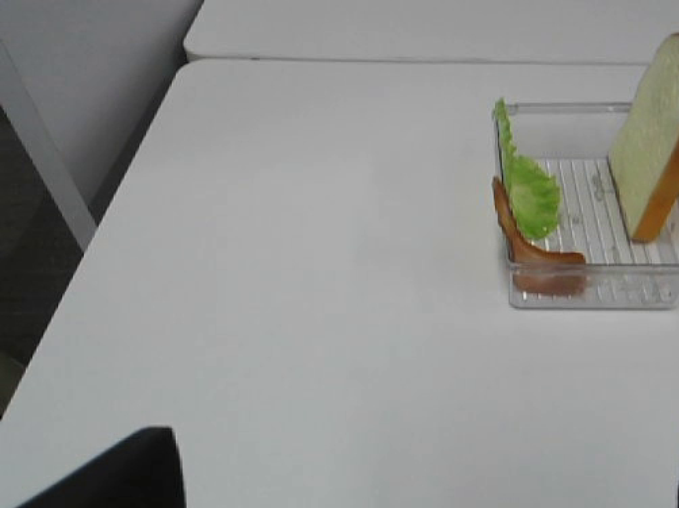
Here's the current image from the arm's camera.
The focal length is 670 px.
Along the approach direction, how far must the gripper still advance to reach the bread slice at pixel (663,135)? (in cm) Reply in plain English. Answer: The axial distance from the jaws to the bread slice at pixel (663,135) is 38.6 cm.
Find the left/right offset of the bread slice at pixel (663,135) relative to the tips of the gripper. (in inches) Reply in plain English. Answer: I need to move sideways to line up with the bread slice at pixel (663,135), and the move is 6.8 in to the right.
